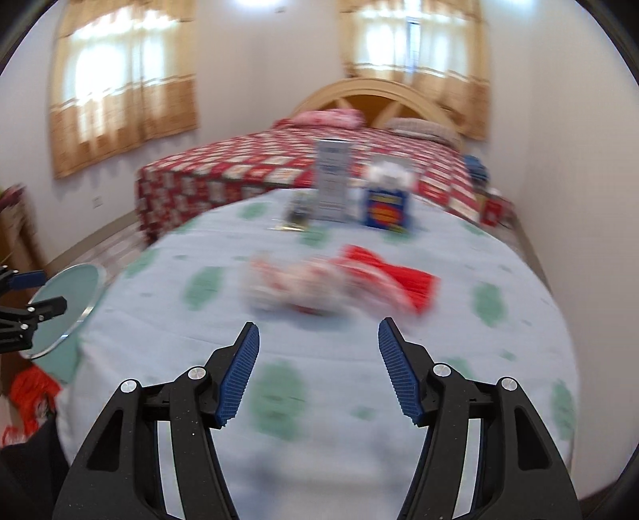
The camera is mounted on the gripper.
Input: point <177, 296> further from lens than point <129, 262>
True or false?
Output: False
Input: Guess how far point <231, 405> is from the lens.
Output: Maybe 69 mm.
Input: Checking: how far is point <201, 153> from my camera right now?
Output: Maybe 1126 mm.
